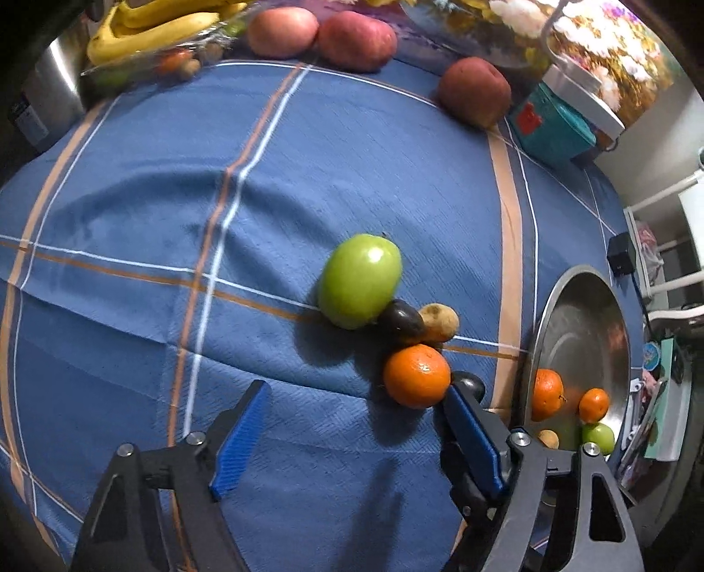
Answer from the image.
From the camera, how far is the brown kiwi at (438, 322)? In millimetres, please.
146mm
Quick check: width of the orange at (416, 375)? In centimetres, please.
3.6cm
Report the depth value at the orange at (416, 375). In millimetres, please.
130mm
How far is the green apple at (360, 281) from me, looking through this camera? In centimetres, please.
12.6cm
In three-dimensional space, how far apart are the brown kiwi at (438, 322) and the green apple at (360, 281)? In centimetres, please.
5.3cm
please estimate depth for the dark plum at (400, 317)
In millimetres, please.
135mm
